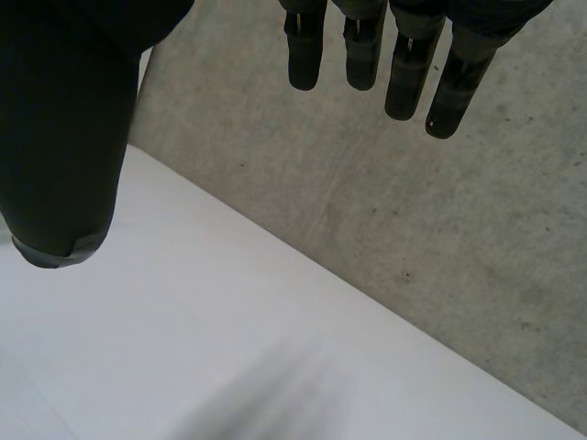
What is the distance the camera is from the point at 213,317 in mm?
428

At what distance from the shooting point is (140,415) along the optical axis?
28.2 centimetres

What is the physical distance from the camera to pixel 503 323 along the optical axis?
611 mm

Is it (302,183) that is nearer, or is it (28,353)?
(28,353)

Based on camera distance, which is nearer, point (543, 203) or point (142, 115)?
point (543, 203)

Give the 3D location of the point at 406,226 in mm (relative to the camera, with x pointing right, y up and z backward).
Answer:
(215, -18, -668)

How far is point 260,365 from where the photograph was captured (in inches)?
15.29

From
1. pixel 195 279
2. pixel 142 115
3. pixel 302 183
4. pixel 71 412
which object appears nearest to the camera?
pixel 71 412

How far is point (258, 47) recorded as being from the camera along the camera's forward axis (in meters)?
0.773

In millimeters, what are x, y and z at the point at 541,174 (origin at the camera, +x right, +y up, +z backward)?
(400, 68, -570)

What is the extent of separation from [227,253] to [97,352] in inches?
11.62

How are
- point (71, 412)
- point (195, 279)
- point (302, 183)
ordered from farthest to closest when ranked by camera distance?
point (302, 183), point (195, 279), point (71, 412)

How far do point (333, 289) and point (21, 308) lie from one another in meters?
0.469

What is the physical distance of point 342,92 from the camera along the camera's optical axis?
2.299 feet

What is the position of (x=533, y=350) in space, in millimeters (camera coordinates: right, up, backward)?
(404, -222, -594)

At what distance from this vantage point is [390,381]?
468 millimetres

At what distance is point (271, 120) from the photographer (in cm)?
77.3

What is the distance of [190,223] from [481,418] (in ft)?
1.762

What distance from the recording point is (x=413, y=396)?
18.14 inches

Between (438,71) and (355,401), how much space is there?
54.1cm

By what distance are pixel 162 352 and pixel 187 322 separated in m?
0.056

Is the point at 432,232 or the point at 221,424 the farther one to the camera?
the point at 432,232

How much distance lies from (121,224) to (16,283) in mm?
198
